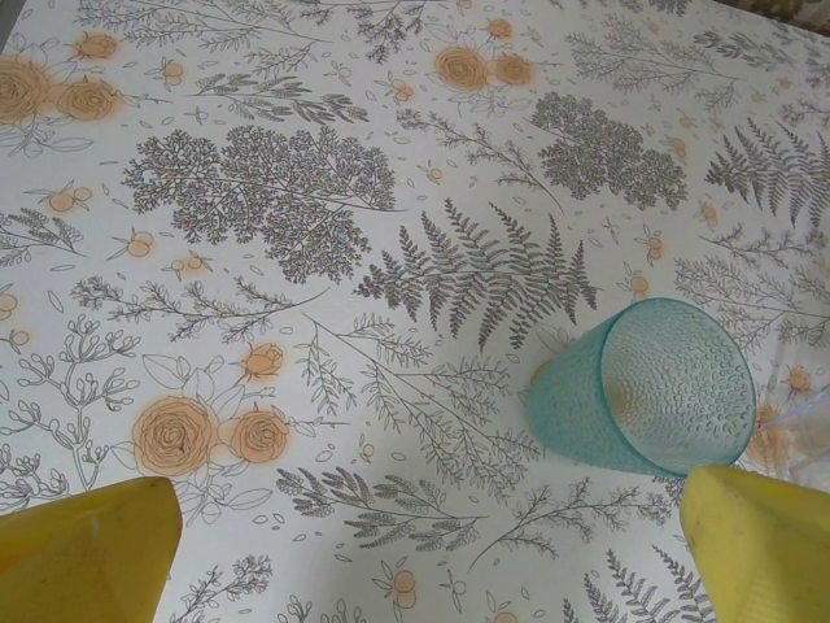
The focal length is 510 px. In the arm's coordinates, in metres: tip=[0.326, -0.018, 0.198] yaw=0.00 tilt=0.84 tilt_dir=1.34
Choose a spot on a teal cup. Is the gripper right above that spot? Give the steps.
Teal cup: at (642, 391)
Going straight down, the gripper lands at: (341, 500)
Error right in the picture: about 0.162 m
Error up in the picture: about 0.055 m
Picture right, in the arm's axes = (cos(yaw), sin(yaw)) = (cos(0.00), sin(0.00)) = (1.000, 0.000)
Picture up, in the arm's axes = (-sin(yaw), cos(yaw)) = (0.000, 1.000)
Move = error right * picture right + error up * picture up = 0.162 * (1.000, 0.000) + 0.055 * (0.000, 1.000) = (0.162, 0.055) m
New position = tip + move = (0.326, -0.018) + (0.162, 0.055) = (0.488, 0.037) m
Distance to move = sqrt(0.162^2 + 0.055^2) = 0.171 m
Lined up (within 0.02 m)? 0.171 >= 0.02, so no
